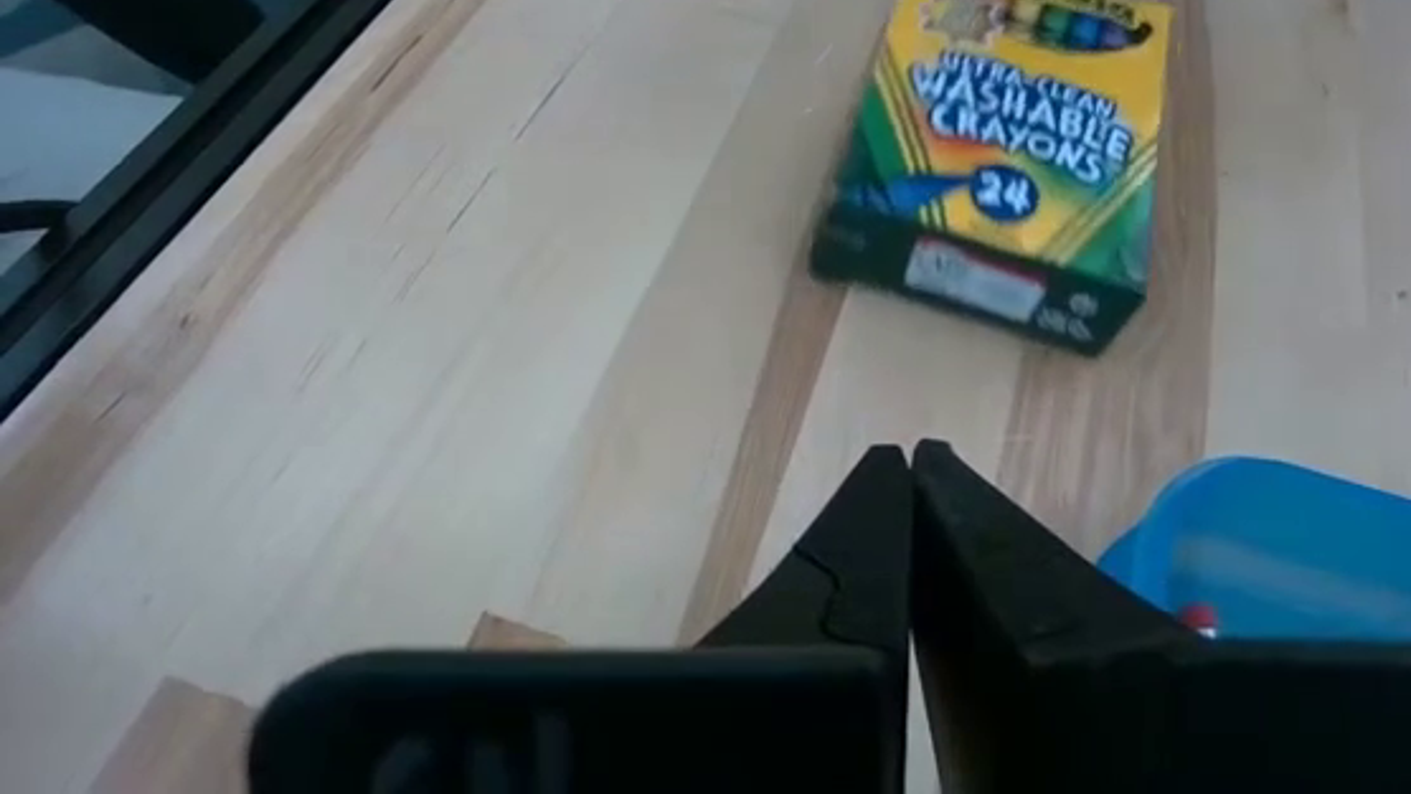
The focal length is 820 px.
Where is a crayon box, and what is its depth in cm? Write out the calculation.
Pixel: (996, 176)
Endpoints: (860, 102), (1153, 185)
Span in the image = sqrt((1153 - 860)**2 + (185 - 102)**2) = 305 px
True span ~ 6.9 cm
Depth = focal length * true span / span in the image = 820 * 6.9 / 305 = 18.6 cm
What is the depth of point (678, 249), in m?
0.193
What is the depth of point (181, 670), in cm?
13.7
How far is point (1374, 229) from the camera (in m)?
0.232
